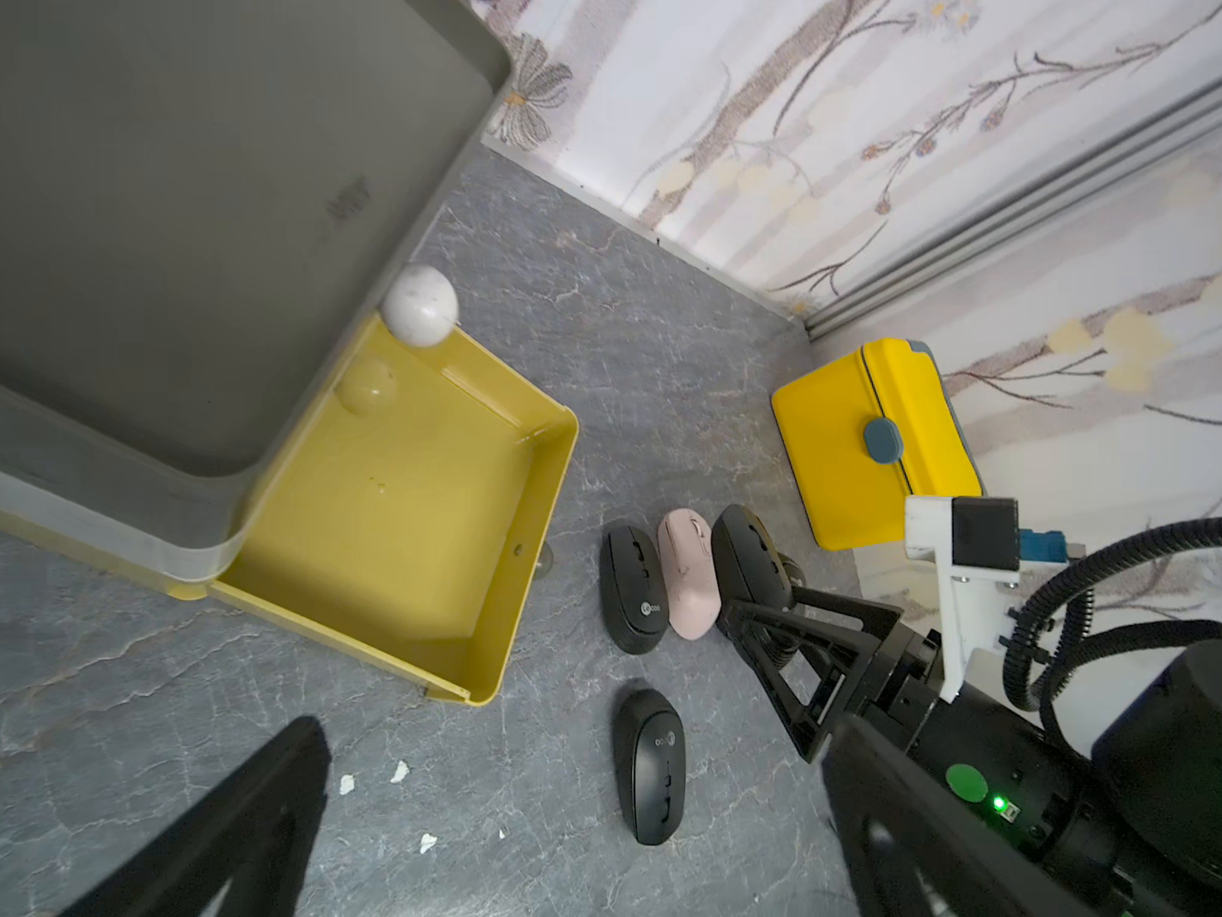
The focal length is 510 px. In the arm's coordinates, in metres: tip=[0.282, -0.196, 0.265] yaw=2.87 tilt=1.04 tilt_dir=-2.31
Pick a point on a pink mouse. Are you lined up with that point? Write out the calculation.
Pink mouse: pixel (690, 571)
Spot straight below the gripper: (287, 709)
Error right in the image ≈ 0.295 m
Error up in the image ≈ 0.098 m
Image right, in the arm's axes = (cos(yaw), sin(yaw)) = (cos(2.87), sin(2.87)) = (-0.963, 0.268)
Image up, in the arm's axes = (-sin(yaw), cos(yaw)) = (-0.268, -0.963)
Move = error right * image right + error up * image up = 0.295 * (-0.963, 0.268) + 0.098 * (-0.268, -0.963) = (-0.310, -0.015) m
Target = tip + move = (0.282, -0.196) + (-0.310, -0.015) = (-0.028, -0.211) m
Length of the move = sqrt((-0.310)^2 + (-0.015)^2) = 0.310 m
Lined up (within 0.02 m)? 0.310 >= 0.02, so no
